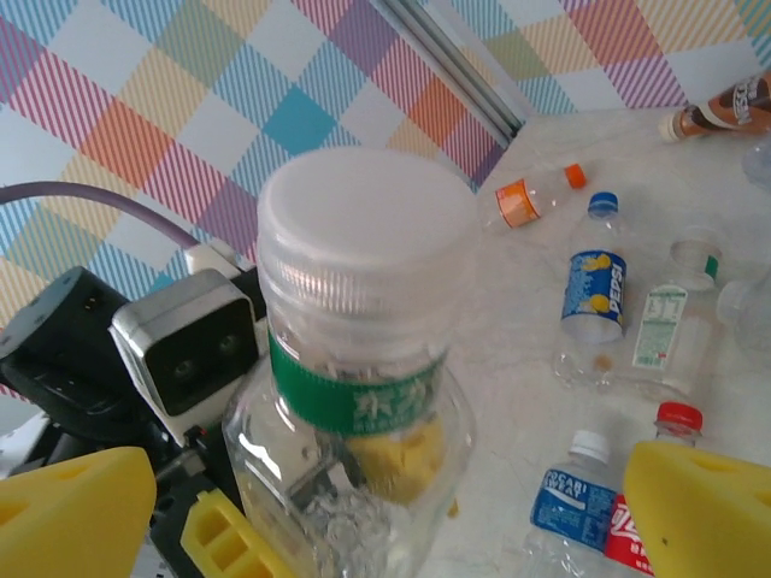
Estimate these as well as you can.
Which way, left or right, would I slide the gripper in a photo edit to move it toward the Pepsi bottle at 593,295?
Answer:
right
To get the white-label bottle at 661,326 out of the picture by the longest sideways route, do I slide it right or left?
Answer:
left
